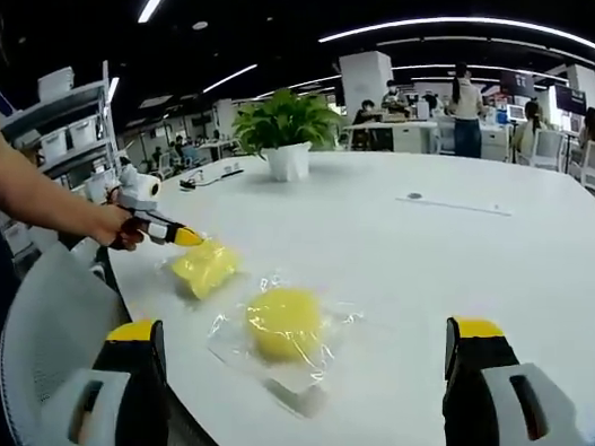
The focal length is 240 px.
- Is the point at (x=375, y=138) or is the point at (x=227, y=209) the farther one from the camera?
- the point at (x=375, y=138)
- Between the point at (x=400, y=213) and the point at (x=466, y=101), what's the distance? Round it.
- 2.48 m
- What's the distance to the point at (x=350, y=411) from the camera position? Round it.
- 0.15 m
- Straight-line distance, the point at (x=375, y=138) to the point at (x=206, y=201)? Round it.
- 3.29 m
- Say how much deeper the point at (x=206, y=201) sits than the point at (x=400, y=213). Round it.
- 0.33 m
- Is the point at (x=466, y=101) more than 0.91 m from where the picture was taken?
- yep
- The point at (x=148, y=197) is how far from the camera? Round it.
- 0.35 m
